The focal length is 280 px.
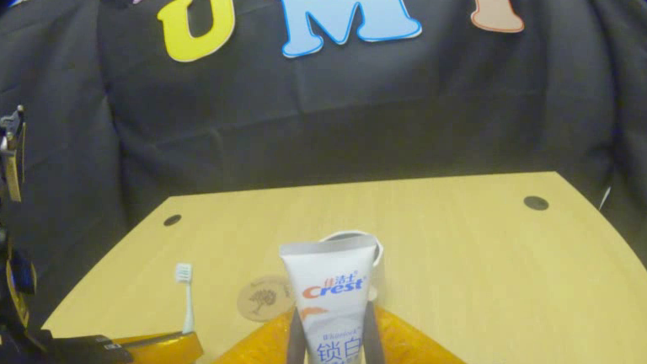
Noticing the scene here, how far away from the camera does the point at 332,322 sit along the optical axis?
105 millimetres

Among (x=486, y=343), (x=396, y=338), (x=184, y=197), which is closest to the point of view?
(x=396, y=338)

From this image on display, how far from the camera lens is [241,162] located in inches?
32.56

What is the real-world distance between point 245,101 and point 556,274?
849mm

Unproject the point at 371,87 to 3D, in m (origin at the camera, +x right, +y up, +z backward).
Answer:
(0.118, 0.275, -0.643)

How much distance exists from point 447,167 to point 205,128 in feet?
2.443

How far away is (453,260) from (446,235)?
2.58 inches

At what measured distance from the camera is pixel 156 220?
64.2cm

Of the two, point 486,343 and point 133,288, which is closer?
point 486,343

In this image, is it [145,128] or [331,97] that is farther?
[145,128]

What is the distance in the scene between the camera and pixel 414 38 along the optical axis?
1.826 ft

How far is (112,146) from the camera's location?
809 mm

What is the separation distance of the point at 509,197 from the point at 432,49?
1.427 ft

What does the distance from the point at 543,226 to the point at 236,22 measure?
0.950 metres

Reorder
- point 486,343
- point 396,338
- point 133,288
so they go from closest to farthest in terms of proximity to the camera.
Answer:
1. point 396,338
2. point 486,343
3. point 133,288

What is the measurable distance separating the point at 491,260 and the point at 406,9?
65.7cm

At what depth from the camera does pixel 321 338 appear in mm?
105

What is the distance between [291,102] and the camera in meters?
0.714

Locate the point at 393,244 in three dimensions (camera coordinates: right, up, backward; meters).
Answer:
(0.113, -0.111, -0.413)

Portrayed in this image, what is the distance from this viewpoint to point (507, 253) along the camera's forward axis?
328 mm

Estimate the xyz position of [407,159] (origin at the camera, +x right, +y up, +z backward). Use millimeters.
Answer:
(225, 70, -696)

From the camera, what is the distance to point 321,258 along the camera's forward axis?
113 mm

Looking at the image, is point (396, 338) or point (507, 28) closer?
point (396, 338)
